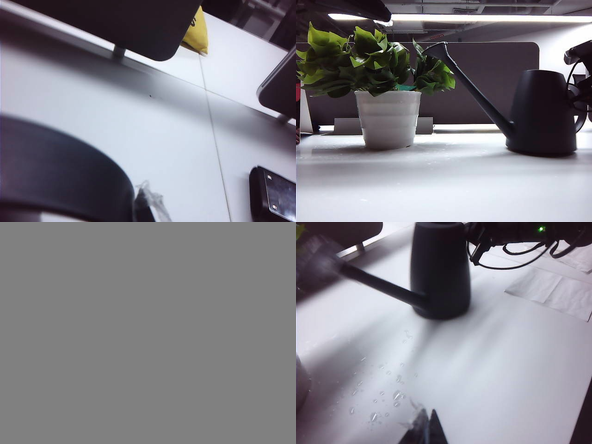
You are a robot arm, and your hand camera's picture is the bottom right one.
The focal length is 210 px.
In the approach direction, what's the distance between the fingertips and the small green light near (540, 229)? 32.3 centimetres from the fingertips.
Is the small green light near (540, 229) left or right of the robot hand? It's right for the small green light near (540, 229).
